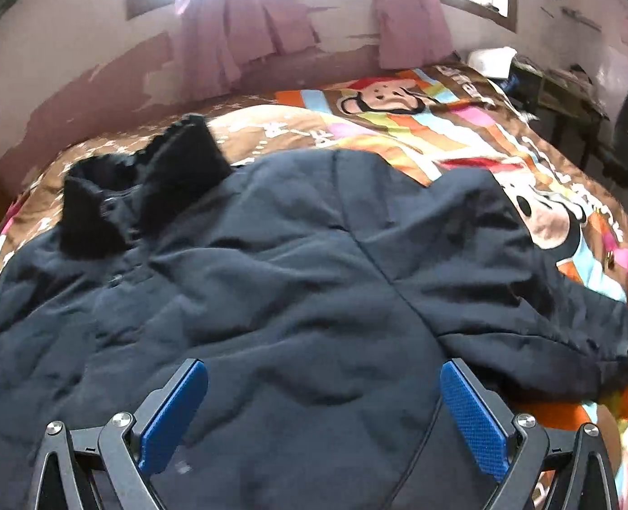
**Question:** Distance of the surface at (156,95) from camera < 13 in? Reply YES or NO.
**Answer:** NO.

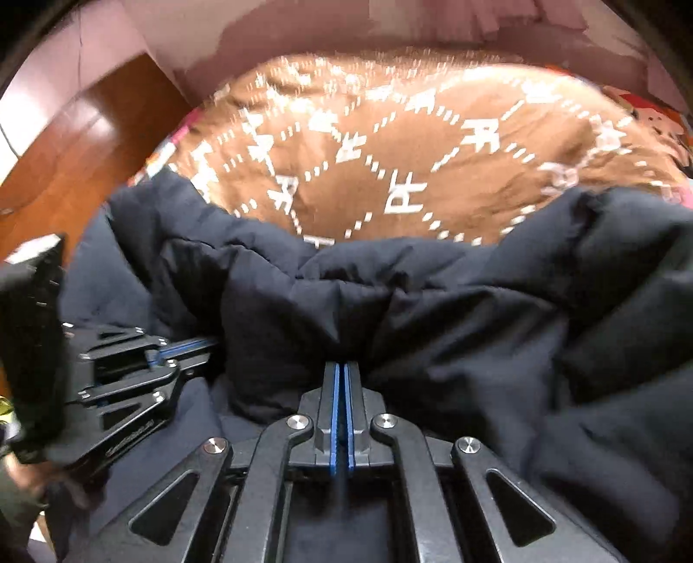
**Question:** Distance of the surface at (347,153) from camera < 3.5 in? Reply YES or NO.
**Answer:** NO.

